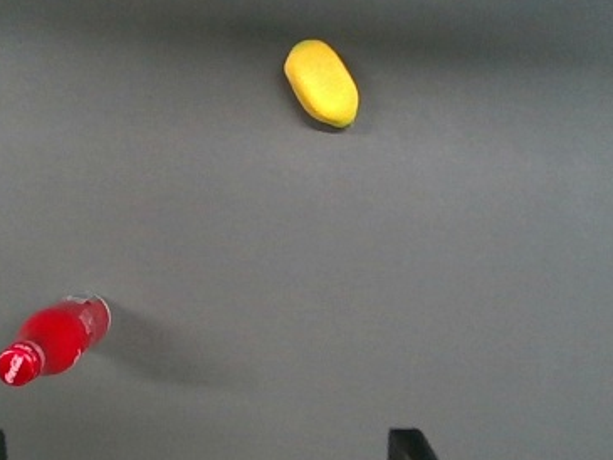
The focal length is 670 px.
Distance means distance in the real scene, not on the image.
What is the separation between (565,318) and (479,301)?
8.2 centimetres

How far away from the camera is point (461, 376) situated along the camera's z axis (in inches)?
26.08

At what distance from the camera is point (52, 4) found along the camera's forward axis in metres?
0.593

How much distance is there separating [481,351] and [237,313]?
9.25 inches

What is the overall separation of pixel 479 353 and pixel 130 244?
13.72 inches

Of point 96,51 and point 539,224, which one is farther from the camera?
point 539,224

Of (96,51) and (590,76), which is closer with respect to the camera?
(96,51)

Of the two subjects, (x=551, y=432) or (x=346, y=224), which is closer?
(x=346, y=224)

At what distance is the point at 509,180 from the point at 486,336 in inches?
5.90

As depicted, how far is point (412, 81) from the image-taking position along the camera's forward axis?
633 mm

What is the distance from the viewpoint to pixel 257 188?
0.626 m

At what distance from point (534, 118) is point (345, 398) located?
318mm

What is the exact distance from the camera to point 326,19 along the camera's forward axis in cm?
62.2

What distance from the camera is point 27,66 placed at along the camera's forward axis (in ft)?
1.958

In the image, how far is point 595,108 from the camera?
2.135 feet

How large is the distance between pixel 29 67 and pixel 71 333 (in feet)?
0.840

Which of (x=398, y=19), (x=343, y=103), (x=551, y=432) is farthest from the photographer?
(x=551, y=432)

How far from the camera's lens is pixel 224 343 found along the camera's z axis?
636mm

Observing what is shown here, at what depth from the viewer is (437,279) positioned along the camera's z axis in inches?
25.58

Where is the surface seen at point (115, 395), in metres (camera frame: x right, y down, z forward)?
(-0.185, 0.160, 0.632)

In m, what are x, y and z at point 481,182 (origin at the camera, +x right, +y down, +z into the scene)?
(0.162, -0.045, 0.644)

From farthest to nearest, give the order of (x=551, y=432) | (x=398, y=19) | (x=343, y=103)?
1. (x=551, y=432)
2. (x=398, y=19)
3. (x=343, y=103)

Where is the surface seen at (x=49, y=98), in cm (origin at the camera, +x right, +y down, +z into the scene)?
(-24.0, -12.4, 60.0)
